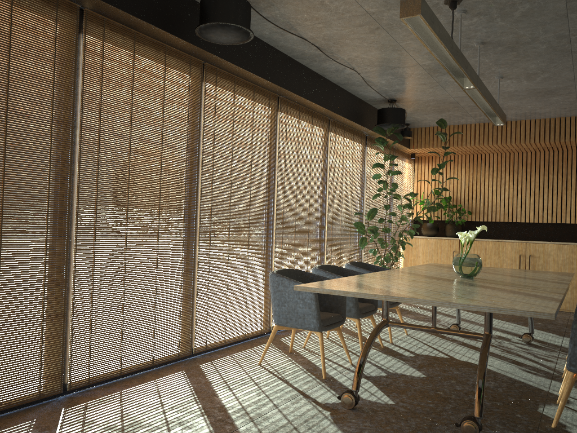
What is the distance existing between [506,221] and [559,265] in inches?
56.3

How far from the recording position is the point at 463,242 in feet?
16.8

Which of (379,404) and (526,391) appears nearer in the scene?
(379,404)

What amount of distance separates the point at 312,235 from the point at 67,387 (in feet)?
13.4

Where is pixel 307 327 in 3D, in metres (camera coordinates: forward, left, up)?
(4.72, -0.18, -1.05)

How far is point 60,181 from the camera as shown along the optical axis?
383 centimetres

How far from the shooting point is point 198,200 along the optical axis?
5215 millimetres

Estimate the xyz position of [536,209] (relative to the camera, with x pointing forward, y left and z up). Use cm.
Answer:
(1004, -499, 14)

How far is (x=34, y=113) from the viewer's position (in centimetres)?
364

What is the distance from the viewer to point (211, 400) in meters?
3.94

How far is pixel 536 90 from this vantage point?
23.9 ft

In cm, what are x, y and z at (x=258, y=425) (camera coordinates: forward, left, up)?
(347, 21, -145)

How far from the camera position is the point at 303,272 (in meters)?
5.39

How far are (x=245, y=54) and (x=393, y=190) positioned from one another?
3941 millimetres

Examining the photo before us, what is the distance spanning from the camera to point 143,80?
453cm

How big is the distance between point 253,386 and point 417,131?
733 cm

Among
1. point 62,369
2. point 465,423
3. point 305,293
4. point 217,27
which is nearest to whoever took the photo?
point 465,423

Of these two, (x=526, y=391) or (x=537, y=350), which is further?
(x=537, y=350)

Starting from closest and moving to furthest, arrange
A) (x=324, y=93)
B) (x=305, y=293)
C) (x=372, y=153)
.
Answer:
(x=305, y=293)
(x=324, y=93)
(x=372, y=153)

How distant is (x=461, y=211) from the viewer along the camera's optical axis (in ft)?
35.4

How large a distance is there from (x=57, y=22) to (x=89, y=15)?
1.03ft

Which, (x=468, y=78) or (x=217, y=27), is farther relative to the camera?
(x=468, y=78)

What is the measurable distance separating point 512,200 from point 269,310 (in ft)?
21.1
